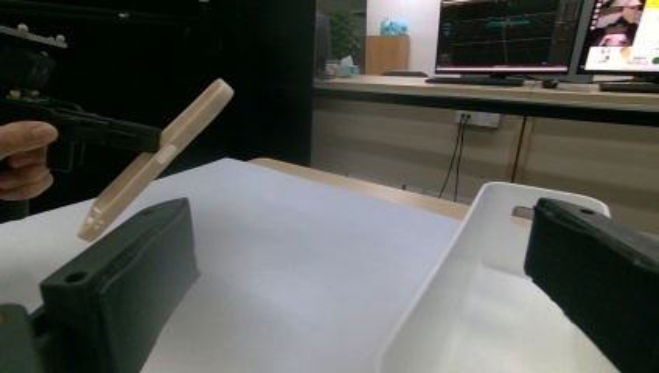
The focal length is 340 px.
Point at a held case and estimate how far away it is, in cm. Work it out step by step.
Position in the image: (156, 167)
Endpoints: (79, 236), (226, 84)
Apparent span = √((226 − 79)² + (236 − 84)²) = 211 px
True span ≈ 16.4 cm
Depth = focal length × true span ÷ apparent span = 340 × 16.4 ÷ 211 = 26.4 cm
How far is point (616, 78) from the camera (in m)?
1.423
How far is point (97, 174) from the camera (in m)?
1.297
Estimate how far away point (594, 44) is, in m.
1.388
